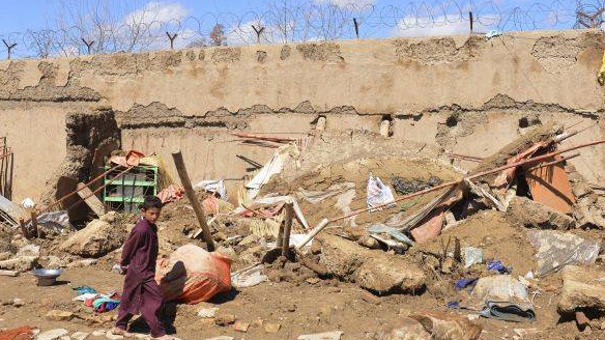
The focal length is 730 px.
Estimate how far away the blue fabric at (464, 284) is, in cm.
746.5
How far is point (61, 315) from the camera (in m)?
6.750
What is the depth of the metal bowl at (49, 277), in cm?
788.5
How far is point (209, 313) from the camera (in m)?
6.840
